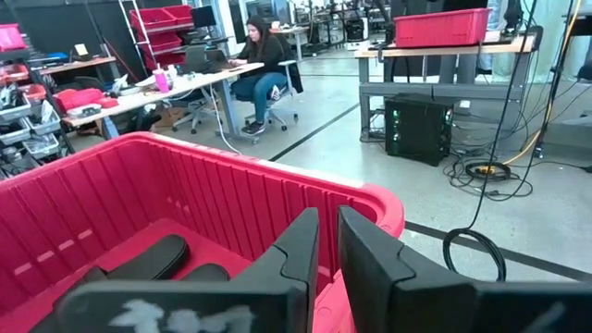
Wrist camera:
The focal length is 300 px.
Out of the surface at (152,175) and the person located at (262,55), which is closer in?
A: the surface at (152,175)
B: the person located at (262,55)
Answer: A
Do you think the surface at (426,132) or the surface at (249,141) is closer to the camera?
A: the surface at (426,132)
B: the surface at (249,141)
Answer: A
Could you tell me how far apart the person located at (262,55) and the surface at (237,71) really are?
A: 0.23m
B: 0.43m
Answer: B
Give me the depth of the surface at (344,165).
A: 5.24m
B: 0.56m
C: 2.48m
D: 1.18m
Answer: C
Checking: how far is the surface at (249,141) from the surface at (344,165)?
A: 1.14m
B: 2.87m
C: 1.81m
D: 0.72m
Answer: A
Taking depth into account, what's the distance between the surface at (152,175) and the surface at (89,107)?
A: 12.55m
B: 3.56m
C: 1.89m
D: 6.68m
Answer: C
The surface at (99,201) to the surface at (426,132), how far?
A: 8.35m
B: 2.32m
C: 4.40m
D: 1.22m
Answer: B
